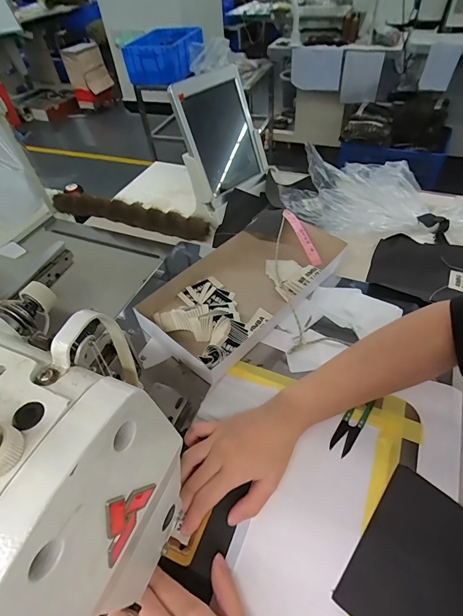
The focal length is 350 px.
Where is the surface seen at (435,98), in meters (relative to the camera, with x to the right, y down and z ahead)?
(1.294, -1.332, 2.223)

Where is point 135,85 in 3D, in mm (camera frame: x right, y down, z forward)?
(-557, -1297, 2043)

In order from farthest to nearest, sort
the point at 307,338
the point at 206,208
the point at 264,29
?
the point at 264,29
the point at 206,208
the point at 307,338

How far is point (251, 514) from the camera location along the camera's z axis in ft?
1.09

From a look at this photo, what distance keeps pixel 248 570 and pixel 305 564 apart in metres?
0.05

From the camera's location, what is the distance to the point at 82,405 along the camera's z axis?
0.496 ft

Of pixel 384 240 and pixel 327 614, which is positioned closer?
pixel 327 614

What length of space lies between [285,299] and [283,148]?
231.4cm

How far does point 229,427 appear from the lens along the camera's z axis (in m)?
0.36

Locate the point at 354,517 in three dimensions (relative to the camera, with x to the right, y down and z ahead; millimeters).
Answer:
(118, 201, 337)

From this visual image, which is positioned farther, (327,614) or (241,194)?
(241,194)

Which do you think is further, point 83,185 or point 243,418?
point 83,185

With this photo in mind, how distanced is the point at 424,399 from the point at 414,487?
10.1cm

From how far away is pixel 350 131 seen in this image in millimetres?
2035

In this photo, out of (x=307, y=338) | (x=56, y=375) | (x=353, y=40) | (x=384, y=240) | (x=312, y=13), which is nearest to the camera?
(x=56, y=375)

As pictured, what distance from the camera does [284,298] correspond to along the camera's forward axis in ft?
1.73

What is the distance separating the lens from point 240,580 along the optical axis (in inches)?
12.23

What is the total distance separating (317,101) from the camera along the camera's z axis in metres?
2.05

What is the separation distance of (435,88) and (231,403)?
104.39 inches

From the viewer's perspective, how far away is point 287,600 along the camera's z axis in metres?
0.30

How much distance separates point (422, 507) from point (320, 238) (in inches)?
15.39

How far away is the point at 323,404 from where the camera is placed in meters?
0.36

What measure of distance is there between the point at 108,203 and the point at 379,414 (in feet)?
2.05
